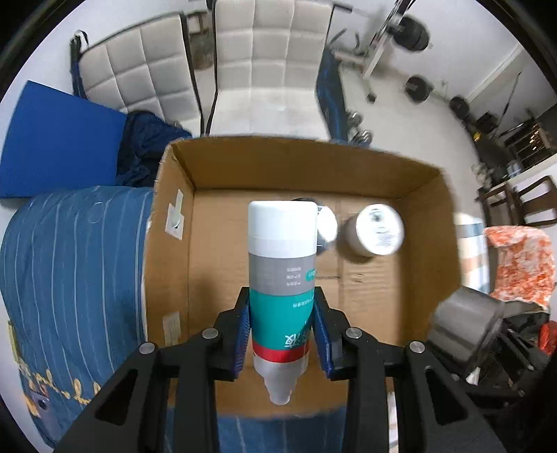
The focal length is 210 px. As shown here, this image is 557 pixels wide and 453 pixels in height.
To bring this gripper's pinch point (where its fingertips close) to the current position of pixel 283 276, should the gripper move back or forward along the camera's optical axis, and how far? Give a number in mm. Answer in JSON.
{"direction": "back", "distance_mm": 41}

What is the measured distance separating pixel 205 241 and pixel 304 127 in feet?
2.122

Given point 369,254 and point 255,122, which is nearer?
point 369,254

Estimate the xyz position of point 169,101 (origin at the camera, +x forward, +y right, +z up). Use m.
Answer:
(0.566, -0.390, 0.474)

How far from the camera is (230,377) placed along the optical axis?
0.061 m

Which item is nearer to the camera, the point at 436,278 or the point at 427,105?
the point at 436,278

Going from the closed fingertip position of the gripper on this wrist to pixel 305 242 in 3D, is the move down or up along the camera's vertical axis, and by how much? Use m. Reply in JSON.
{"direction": "up", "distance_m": 0.032}

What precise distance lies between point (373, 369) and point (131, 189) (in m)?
0.371

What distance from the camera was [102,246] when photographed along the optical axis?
250 millimetres

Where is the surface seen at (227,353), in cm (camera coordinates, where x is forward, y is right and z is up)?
(6.7, -1.9, -4.2)

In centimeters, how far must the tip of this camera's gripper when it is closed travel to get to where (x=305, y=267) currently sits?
4.5

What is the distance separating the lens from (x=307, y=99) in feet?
2.496

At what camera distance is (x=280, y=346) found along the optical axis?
96mm

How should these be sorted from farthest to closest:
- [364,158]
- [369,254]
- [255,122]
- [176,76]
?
[255,122] → [176,76] → [369,254] → [364,158]

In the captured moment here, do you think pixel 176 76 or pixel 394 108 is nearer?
pixel 176 76

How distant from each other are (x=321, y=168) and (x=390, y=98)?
1.904 meters

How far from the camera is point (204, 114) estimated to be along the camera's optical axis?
690 millimetres

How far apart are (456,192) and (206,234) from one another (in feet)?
6.298

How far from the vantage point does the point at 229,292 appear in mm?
271

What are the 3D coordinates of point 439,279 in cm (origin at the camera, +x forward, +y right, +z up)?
(23.3, 22.3, -6.1)

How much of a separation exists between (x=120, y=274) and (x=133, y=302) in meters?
0.047

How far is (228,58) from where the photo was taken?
56.5 cm

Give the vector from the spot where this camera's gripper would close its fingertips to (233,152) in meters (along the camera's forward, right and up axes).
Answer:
(0.092, -0.052, 0.129)

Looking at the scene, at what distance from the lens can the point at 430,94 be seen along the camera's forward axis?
1.579 metres

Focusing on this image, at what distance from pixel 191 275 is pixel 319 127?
28.50 inches

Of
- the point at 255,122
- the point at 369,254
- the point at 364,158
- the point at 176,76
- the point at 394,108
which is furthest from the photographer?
the point at 394,108

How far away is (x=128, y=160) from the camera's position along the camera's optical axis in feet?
1.740
